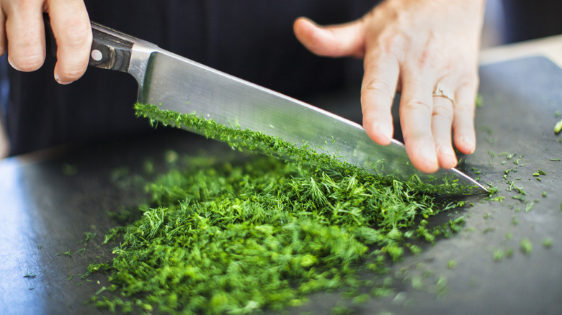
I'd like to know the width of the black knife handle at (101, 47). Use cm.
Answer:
2.2 cm
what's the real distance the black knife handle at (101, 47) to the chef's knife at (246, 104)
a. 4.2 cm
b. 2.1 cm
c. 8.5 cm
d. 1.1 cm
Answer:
c
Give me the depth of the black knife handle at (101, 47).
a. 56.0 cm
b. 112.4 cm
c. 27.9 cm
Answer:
c
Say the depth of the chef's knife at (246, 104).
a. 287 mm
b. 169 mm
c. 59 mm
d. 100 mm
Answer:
a
